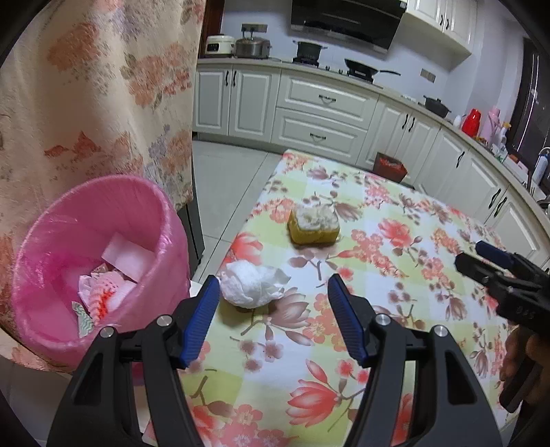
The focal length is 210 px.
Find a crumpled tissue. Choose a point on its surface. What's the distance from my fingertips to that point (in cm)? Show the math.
Where the fingertips would meet: at (273, 281), depth ~ 13.1 cm
Crumpled tissue: at (250, 283), depth ~ 19.1 cm
Forward = object depth - fingertip depth = 19.1 - 13.1 = 6.0 cm
Right of the fingertips ~ -2.1 cm
Down from the fingertips ~ 1.8 cm
Straight-line distance = sqrt(forward**2 + right**2 + down**2) = sqrt(6.0**2 + (-2.1)**2 + 1.8**2) = 6.6 cm
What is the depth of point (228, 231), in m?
1.100
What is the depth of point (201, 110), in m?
1.567
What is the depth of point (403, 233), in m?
0.336
